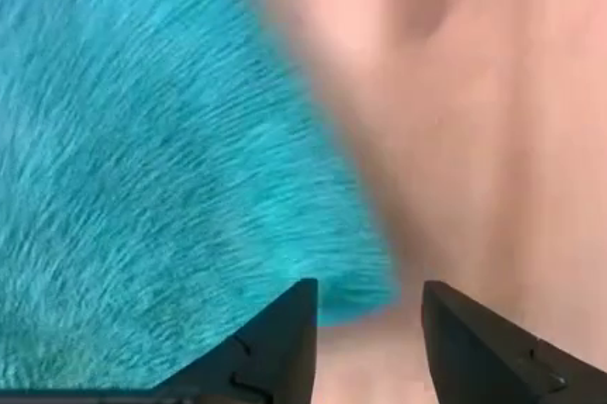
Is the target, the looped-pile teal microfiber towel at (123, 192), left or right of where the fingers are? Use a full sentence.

With the gripper as reference, the looped-pile teal microfiber towel at (123, 192) sits to the left.

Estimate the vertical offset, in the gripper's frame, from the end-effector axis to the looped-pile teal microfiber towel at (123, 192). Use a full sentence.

Aligning the fingers with the looped-pile teal microfiber towel at (123, 192), as seen in the wrist camera, takes a vertical move of 22 millimeters up.

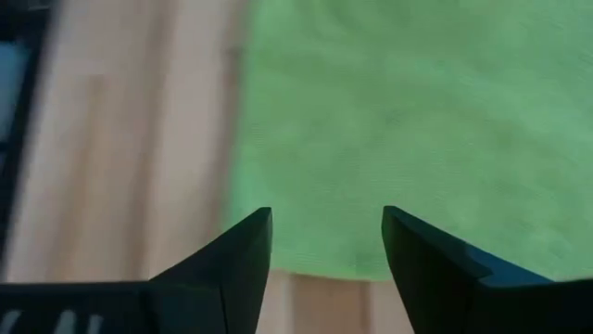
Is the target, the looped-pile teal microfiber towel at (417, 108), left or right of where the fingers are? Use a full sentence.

With the gripper as reference, the looped-pile teal microfiber towel at (417, 108) sits to the right.

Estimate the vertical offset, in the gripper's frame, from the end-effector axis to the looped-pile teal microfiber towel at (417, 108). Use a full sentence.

Aligning the fingers with the looped-pile teal microfiber towel at (417, 108), as seen in the wrist camera, takes a vertical move of 26 millimeters up.

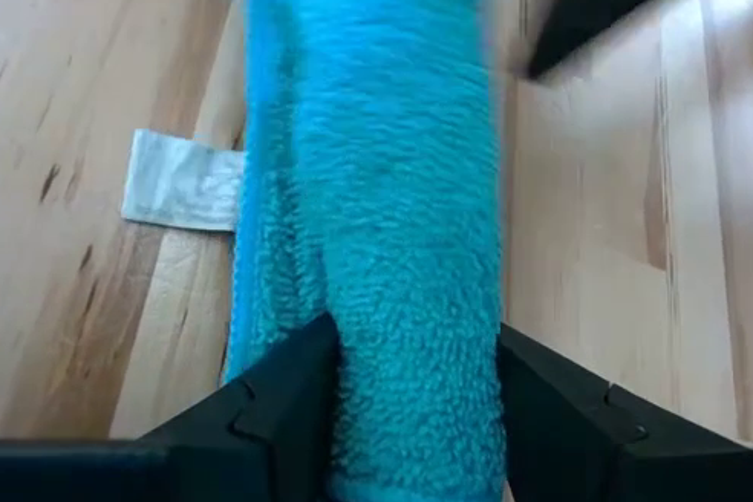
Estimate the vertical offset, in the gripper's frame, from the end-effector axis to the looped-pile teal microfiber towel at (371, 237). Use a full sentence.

Aligning the fingers with the looped-pile teal microfiber towel at (371, 237), as seen in the wrist camera, takes a vertical move of 26 millimeters up.

